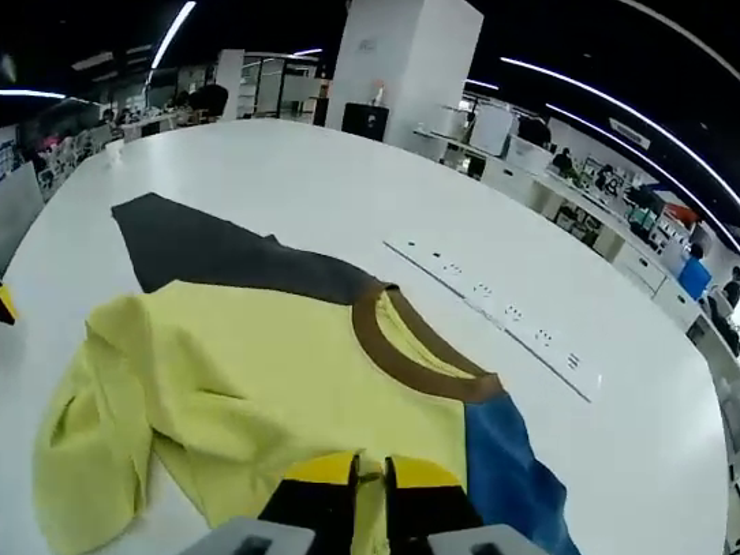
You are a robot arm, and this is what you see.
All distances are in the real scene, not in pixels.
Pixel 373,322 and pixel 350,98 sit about 10 feet from each other.
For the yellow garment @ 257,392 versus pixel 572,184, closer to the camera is the yellow garment @ 257,392.
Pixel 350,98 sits 8 feet from the camera.
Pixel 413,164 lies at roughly 3 feet from the camera.
